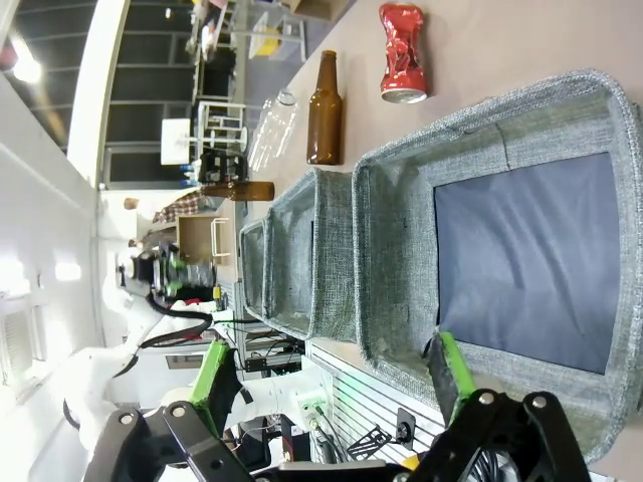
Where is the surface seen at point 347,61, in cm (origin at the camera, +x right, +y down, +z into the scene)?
(4.2, -30.9, 55.1)

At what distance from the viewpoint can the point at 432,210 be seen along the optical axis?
375mm

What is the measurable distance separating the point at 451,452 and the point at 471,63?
35.3cm

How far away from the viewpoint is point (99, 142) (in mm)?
4626

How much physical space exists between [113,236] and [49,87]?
254.0 centimetres

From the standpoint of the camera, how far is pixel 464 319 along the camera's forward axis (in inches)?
13.34

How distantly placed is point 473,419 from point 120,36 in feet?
21.55

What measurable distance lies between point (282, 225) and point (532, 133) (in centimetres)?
52.7

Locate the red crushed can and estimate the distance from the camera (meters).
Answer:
(405, 40), 0.357 meters

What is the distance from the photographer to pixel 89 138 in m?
4.48

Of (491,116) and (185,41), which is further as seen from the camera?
(185,41)

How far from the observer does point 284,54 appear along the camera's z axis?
334.5 cm

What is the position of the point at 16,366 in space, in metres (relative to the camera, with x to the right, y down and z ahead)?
(-2.407, 0.930, 2.043)

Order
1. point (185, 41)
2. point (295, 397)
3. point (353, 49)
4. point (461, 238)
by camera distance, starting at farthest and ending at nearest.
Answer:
point (185, 41), point (295, 397), point (353, 49), point (461, 238)

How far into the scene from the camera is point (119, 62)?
15.321 ft

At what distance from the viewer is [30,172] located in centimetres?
258.6

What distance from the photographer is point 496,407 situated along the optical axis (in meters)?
0.09

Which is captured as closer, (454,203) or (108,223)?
(454,203)
